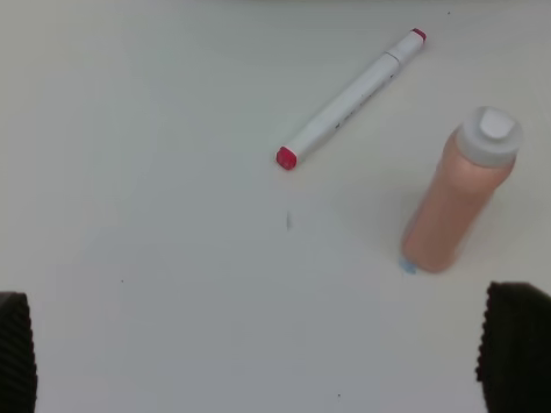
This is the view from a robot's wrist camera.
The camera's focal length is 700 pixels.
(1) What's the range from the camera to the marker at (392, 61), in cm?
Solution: About 48cm.
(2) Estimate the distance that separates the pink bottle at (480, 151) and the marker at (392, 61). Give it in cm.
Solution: About 16cm.
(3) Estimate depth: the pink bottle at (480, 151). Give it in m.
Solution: About 0.33m.
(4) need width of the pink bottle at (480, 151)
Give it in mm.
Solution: About 28mm.
